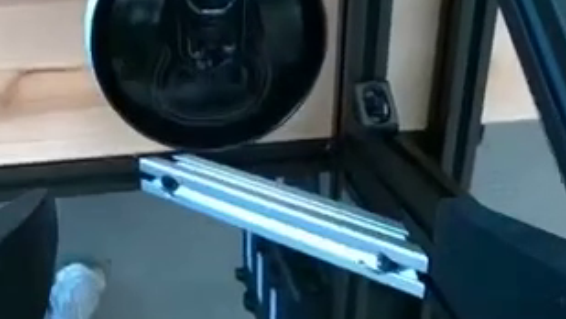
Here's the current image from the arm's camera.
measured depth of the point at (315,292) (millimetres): 340
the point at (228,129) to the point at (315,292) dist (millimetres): 210
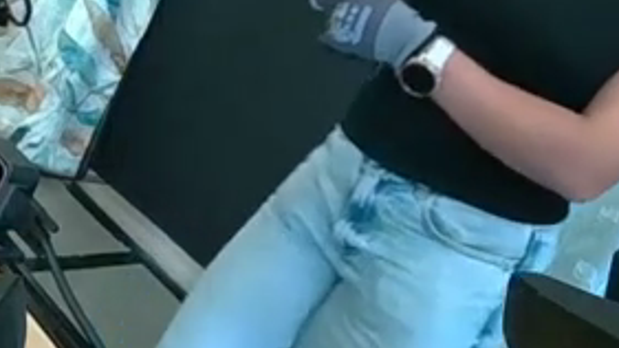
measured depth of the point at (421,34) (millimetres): 704
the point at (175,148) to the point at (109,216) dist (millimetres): 343
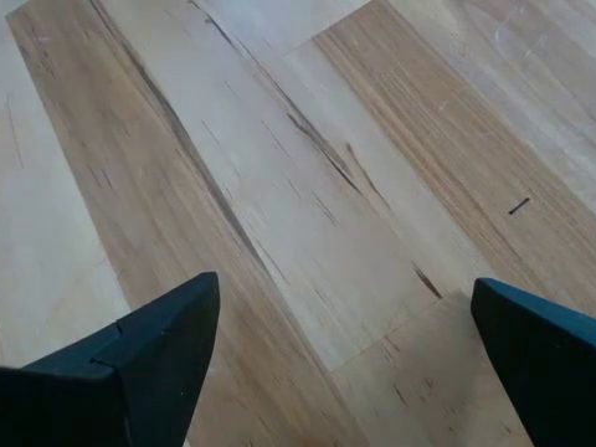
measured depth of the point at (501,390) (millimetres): 103
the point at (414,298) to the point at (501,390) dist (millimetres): 32
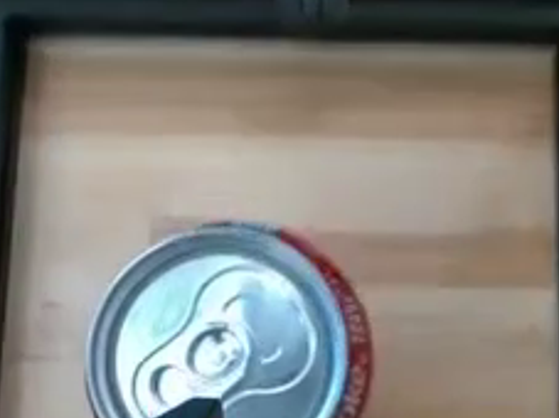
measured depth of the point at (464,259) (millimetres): 290
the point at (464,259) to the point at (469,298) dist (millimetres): 15
